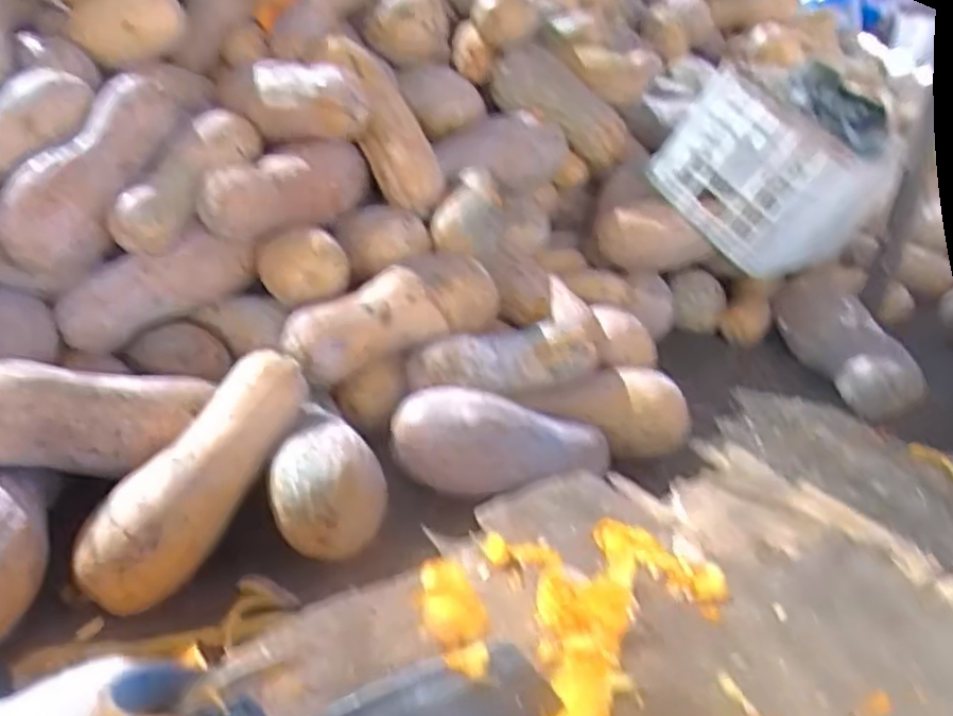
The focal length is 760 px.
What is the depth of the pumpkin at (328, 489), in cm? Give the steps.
Opposite edges: (329, 419), (329, 561)
True span ≈ 20.5 cm
Apparent span = 561 − 419 = 142 px
Distance = focal length × true span ÷ apparent span = 760 × 20.5 ÷ 142 = 109.7 cm
